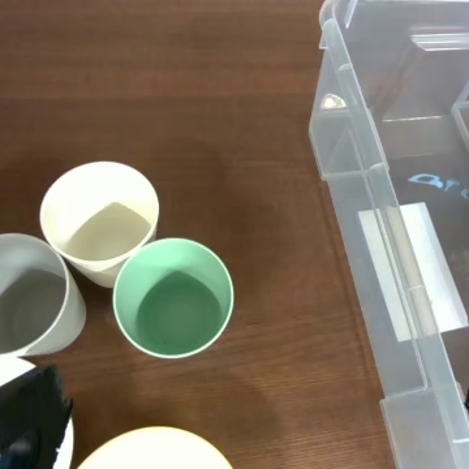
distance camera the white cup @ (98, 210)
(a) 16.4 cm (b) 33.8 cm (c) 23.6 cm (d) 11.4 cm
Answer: b
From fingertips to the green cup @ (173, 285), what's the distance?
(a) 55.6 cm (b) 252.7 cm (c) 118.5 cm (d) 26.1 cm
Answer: d
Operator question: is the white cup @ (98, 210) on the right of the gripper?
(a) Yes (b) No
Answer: b
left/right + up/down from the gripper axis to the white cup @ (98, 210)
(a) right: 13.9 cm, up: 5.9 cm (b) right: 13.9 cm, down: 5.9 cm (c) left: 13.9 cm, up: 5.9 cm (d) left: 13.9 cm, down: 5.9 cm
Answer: d
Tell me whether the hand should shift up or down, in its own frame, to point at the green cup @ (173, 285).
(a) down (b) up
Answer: a
